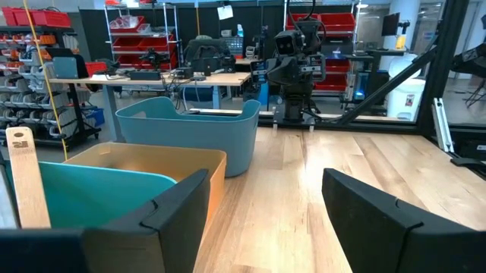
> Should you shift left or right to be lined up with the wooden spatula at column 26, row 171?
Left
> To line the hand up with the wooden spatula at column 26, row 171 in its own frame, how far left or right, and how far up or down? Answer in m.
Left 0.236 m, then down 0.062 m
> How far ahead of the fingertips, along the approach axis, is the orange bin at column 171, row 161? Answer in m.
0.315 m
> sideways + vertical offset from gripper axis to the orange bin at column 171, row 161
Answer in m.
Left 0.148 m, then down 0.139 m
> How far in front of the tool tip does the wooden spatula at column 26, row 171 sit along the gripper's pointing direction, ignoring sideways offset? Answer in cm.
12.7 cm
